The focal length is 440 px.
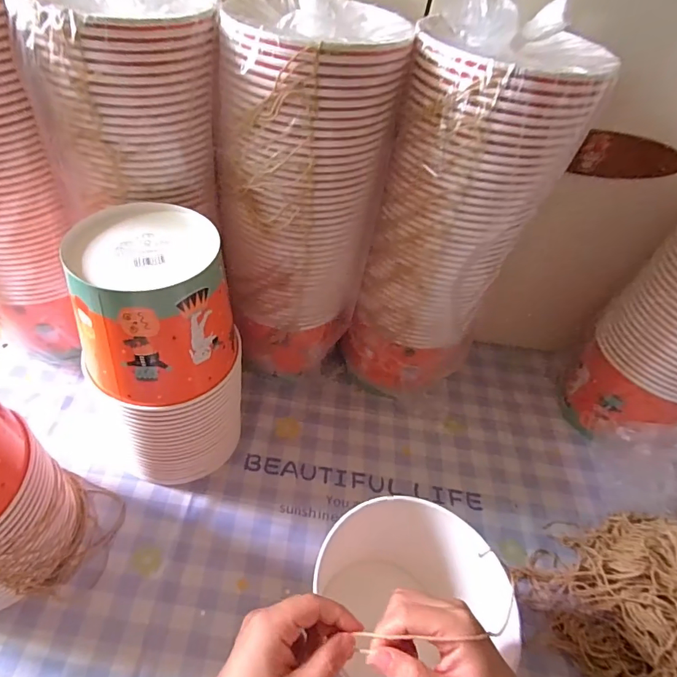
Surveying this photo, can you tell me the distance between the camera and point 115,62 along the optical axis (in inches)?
13.34

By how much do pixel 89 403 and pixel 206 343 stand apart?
30.8 cm

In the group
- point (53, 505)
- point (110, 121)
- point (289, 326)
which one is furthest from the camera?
point (289, 326)

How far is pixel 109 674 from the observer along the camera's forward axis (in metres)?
0.387

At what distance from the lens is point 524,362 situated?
78.3 centimetres

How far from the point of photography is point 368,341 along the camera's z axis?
1.910 ft

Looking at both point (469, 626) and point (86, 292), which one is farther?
point (86, 292)

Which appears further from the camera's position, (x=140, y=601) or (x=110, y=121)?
(x=140, y=601)

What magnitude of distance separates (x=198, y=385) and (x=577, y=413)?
55.5 cm

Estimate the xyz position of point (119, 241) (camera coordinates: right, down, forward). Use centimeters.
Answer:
(-19.9, -8.8, 37.9)

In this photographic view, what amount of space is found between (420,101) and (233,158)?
17.5 centimetres

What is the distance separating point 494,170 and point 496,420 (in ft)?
1.326

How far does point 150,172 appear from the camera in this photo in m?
0.402

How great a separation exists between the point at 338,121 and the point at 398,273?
6.94 inches

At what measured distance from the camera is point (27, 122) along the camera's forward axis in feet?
1.291

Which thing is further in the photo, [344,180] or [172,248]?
[344,180]

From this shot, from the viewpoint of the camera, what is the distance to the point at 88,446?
539mm

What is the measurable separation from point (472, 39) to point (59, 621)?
2.135 feet

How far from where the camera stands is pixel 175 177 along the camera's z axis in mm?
411

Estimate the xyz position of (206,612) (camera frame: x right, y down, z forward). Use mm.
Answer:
(-139, 284, 435)

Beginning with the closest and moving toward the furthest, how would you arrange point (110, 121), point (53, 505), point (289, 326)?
1. point (110, 121)
2. point (53, 505)
3. point (289, 326)

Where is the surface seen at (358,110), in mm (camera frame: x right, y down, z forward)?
(14, -195, 386)

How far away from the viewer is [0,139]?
1.265 feet
